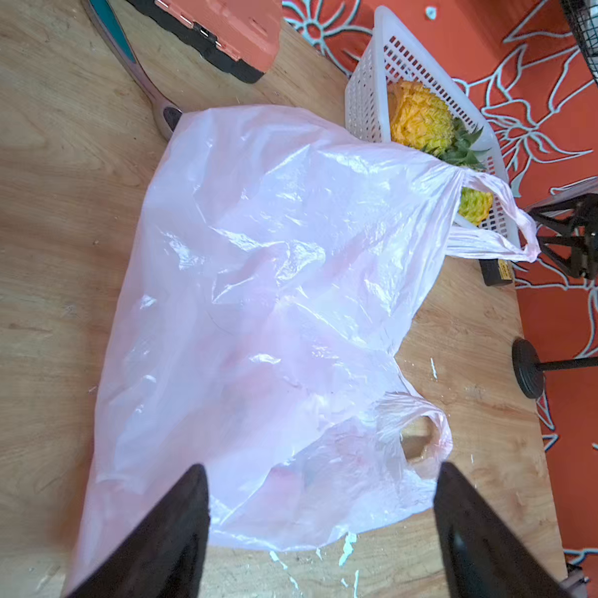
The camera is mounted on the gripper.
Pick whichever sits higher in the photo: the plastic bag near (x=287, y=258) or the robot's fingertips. the plastic bag near (x=287, y=258)
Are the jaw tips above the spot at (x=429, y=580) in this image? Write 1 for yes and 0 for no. 1
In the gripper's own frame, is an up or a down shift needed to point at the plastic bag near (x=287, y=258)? down
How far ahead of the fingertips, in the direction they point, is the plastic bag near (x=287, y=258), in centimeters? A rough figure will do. 21
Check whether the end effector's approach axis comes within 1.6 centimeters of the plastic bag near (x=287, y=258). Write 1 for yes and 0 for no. 0
